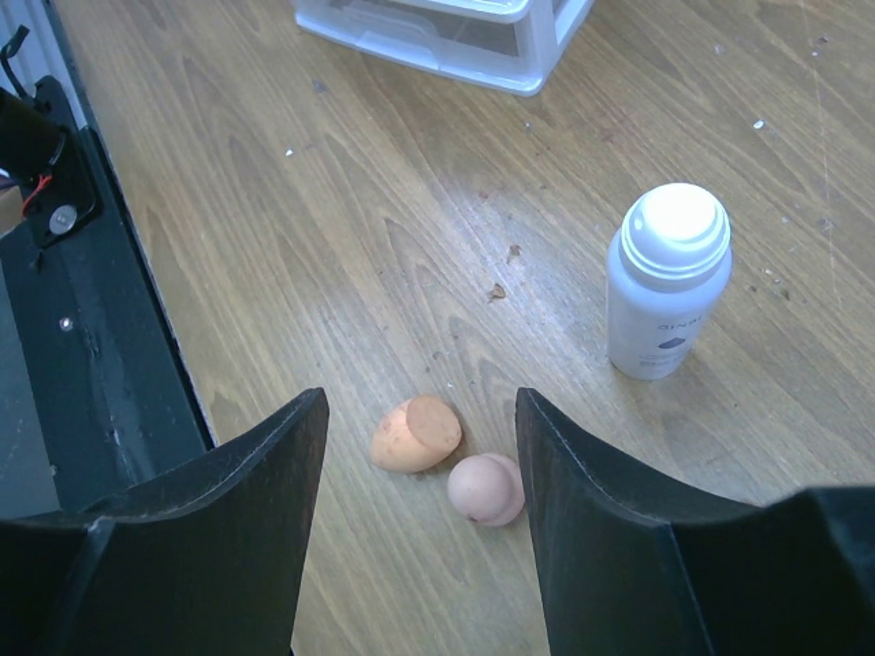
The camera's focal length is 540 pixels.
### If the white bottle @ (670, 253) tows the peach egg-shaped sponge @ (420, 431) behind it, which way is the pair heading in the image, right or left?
Right

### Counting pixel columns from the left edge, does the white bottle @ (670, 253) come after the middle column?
Yes

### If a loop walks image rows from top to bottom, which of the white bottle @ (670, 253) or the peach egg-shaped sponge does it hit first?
The white bottle

